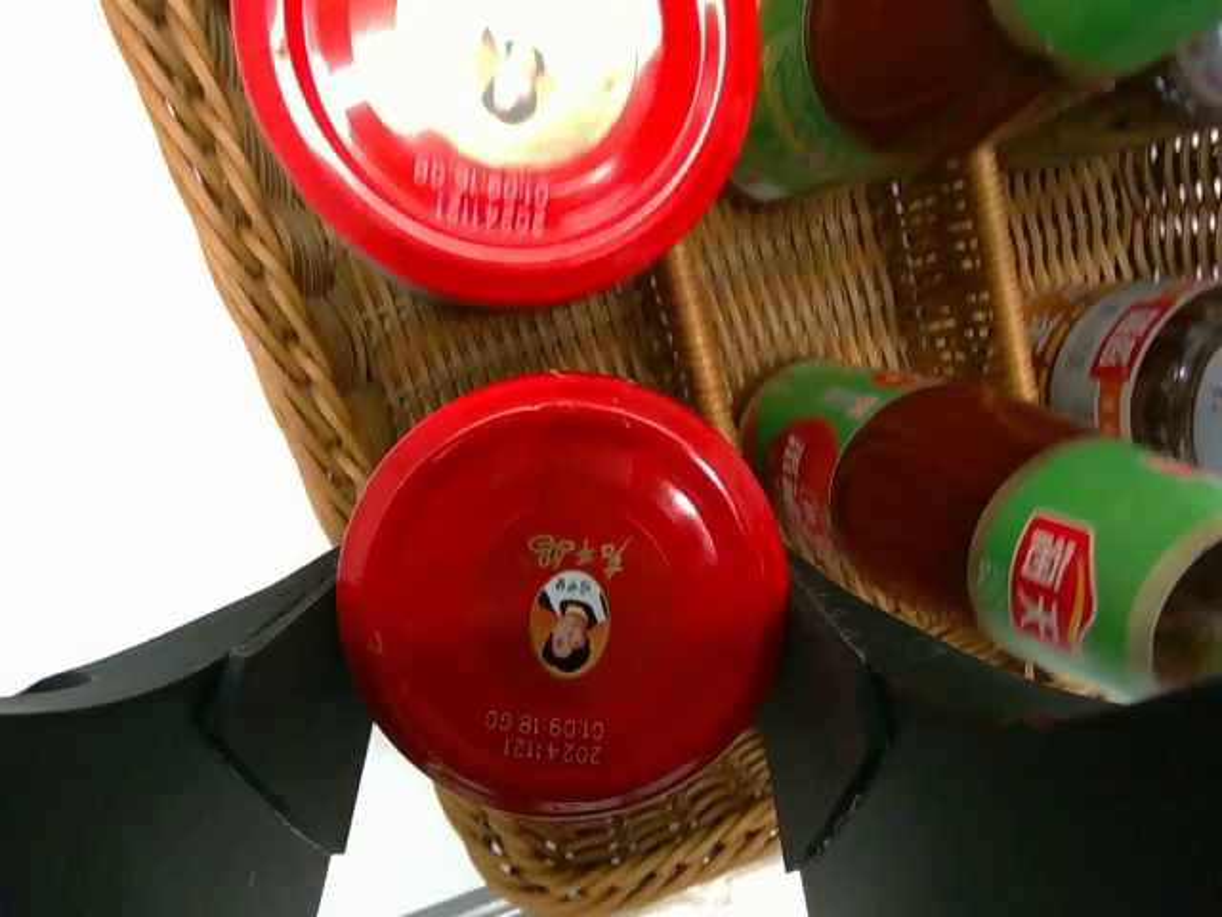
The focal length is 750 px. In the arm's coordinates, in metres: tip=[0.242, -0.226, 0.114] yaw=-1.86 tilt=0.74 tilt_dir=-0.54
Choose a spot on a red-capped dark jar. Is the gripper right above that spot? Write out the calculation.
Red-capped dark jar: pixel (564, 593)
Going straight down, the gripper lands at: (569, 550)
Offset right in the picture ~ -0.008 m
Offset up in the picture ~ 0.007 m (measured parallel to the ground, though from here the point appears below the landing spot)
Picture right, in the arm's axes = (cos(yaw), sin(yaw)) = (cos(-1.86), sin(-1.86)) = (-0.285, -0.958)
Picture up, in the arm's axes = (-sin(yaw), cos(yaw)) = (0.958, -0.285)
Move = offset right * picture right + offset up * picture up = -0.008 * (-0.285, -0.958) + 0.007 * (0.958, -0.285) = (0.009, 0.006) m
Target = tip + move = (0.242, -0.226) + (0.009, 0.006) = (0.251, -0.220) m
Length of the move = sqrt(0.009**2 + 0.006**2) = 0.011 m
Lined up (within 0.02 m)? 0.011 < 0.02, so yes
